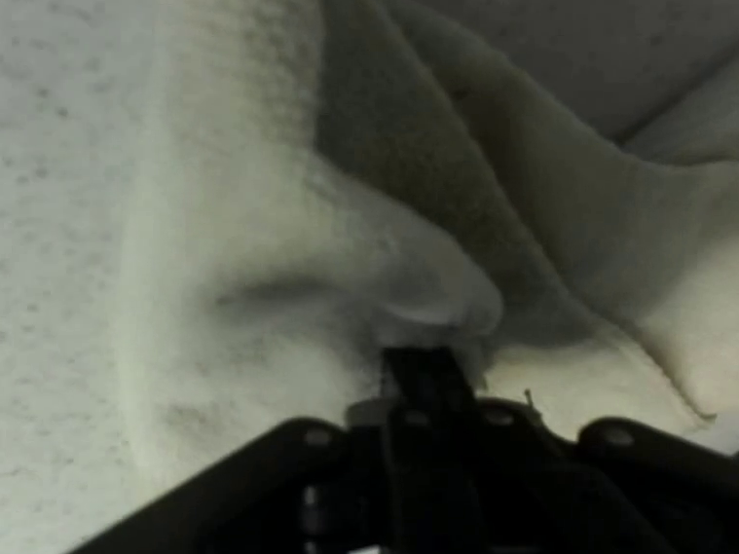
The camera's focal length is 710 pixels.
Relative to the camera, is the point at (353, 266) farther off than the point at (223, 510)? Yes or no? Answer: Yes.
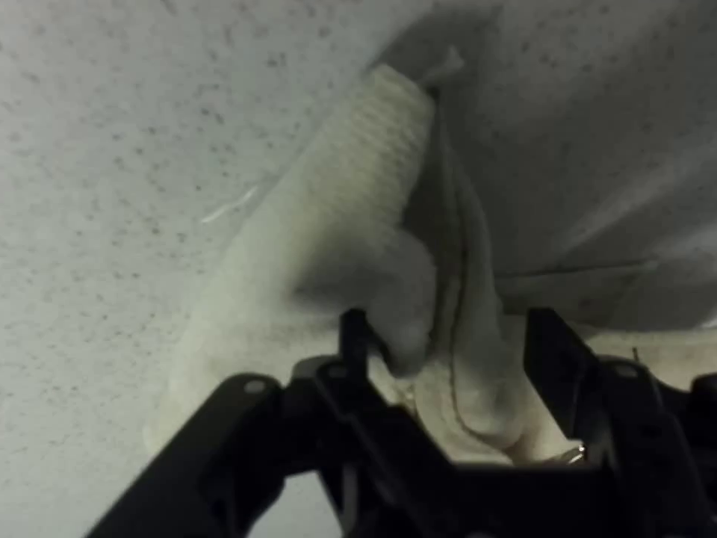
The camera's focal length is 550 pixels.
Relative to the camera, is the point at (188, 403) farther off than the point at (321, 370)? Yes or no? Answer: Yes.
